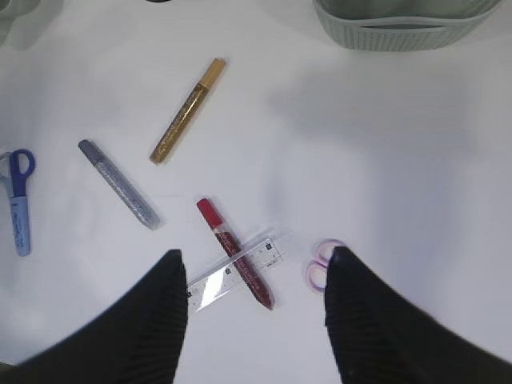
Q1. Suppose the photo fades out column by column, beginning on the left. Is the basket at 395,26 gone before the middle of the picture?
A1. no

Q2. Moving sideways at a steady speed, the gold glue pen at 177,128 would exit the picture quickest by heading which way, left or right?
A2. left

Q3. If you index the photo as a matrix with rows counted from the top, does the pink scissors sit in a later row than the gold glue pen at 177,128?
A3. yes

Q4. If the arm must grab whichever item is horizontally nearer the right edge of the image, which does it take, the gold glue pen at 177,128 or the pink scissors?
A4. the pink scissors

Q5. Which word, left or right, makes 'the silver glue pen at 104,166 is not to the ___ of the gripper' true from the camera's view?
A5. right

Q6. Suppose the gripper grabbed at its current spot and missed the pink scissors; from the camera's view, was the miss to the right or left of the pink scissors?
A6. left

